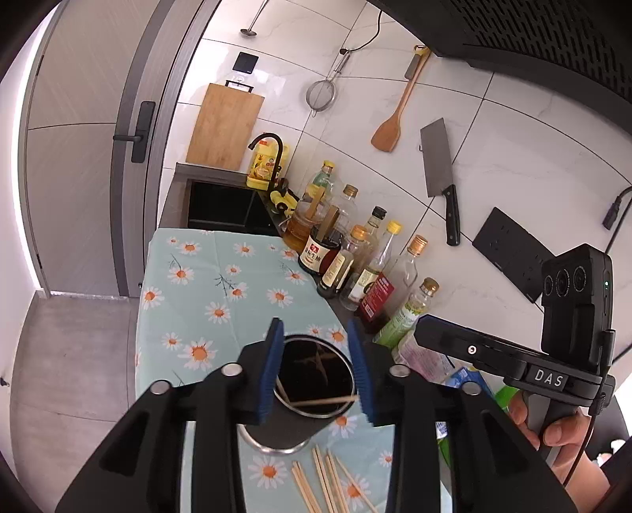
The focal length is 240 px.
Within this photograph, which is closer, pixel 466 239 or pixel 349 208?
pixel 466 239

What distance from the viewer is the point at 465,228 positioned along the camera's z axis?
0.420 metres

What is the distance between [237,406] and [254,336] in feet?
1.292

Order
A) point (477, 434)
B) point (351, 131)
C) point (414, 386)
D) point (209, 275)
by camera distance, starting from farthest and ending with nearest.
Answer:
point (351, 131) → point (209, 275) → point (414, 386) → point (477, 434)

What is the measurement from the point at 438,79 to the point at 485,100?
0.159 m

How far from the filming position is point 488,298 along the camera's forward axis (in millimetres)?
372

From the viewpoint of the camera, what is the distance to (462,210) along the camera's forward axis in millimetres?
424

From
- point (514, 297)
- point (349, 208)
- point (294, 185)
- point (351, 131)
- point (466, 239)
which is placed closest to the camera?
point (514, 297)

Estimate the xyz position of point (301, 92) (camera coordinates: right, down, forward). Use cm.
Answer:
(-7.0, -76.9, 89.7)

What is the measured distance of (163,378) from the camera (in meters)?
0.289

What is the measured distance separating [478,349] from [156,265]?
0.577 meters

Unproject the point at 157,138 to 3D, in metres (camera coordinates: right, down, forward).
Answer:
(-0.687, -0.539, 0.780)

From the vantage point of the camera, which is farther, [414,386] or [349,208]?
[349,208]

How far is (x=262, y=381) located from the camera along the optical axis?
78mm

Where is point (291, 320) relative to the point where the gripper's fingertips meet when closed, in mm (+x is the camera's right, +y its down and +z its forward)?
(-55, 85, 379)

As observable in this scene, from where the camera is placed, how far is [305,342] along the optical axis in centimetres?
27.8

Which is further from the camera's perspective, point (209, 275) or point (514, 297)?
point (209, 275)

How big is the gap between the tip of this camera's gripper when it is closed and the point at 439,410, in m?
0.082

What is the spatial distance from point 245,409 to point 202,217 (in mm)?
1087

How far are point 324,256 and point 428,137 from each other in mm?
405

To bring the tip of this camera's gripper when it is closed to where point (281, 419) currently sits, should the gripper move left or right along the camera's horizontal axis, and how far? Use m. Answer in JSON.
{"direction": "left", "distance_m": 0.036}

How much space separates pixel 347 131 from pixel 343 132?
0.021 metres

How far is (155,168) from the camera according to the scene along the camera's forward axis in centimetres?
85.8

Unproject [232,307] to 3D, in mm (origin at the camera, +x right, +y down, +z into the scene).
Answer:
(-174, 88, 472)

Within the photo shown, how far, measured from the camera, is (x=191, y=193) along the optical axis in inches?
32.41

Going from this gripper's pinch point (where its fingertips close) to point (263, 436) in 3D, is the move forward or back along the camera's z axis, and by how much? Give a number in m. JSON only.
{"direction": "forward", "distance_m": 0.116}

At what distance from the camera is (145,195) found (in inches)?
35.82
